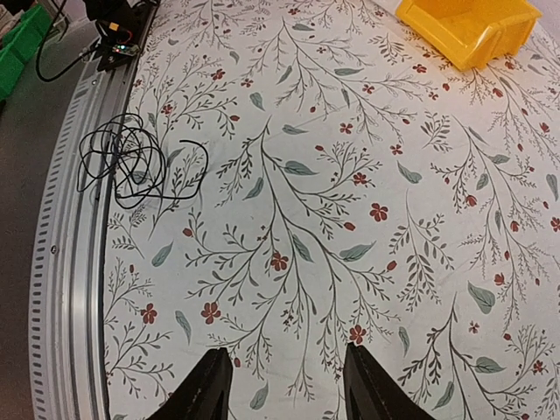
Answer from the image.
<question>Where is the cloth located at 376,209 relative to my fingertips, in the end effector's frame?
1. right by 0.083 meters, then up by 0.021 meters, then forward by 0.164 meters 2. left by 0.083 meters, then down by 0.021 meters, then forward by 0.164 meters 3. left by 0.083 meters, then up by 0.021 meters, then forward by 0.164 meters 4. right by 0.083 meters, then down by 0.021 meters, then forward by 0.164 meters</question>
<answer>4. right by 0.083 meters, then down by 0.021 meters, then forward by 0.164 meters</answer>
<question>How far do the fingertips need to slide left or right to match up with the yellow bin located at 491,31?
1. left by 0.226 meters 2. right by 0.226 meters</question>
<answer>2. right by 0.226 meters</answer>
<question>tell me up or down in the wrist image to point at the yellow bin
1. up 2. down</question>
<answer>1. up</answer>
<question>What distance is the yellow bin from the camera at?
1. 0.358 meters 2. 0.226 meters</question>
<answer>2. 0.226 meters</answer>
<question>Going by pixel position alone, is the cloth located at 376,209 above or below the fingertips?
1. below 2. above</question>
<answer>2. above</answer>
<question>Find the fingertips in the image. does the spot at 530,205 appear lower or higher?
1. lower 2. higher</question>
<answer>2. higher</answer>
